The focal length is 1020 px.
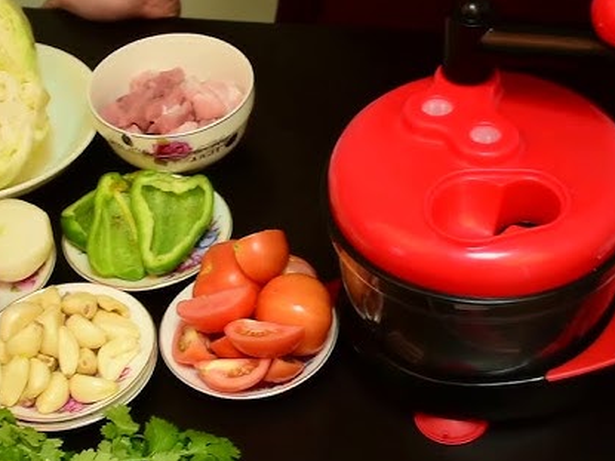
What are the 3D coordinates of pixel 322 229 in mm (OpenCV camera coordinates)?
(14, -1, 968)

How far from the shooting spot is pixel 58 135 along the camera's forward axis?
1090 mm

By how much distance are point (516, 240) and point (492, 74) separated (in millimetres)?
155

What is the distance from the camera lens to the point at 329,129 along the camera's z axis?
3.49 ft

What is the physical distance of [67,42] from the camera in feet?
3.98

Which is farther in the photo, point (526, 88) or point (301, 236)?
point (301, 236)

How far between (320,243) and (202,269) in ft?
0.43

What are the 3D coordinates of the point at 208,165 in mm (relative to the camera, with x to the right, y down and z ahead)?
(-99, -65, 1020)

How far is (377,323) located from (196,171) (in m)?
0.31

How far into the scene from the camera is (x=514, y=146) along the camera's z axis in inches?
29.1

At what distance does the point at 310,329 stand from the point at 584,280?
221 millimetres

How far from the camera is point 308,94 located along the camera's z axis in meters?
1.11

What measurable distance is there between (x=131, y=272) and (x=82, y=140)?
20 cm

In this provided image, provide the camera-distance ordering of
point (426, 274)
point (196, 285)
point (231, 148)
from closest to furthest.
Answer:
point (426, 274), point (196, 285), point (231, 148)

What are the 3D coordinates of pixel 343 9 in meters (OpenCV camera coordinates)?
(0.05, -0.31, 1.43)

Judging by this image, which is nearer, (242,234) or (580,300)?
(580,300)

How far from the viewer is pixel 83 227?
95cm

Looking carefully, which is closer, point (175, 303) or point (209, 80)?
point (175, 303)

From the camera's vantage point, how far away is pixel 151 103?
40.0 inches

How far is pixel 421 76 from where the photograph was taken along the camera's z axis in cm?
111

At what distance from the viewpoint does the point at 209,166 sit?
3.40ft

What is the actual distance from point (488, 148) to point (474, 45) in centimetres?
8

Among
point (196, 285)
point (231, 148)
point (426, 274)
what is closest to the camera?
point (426, 274)
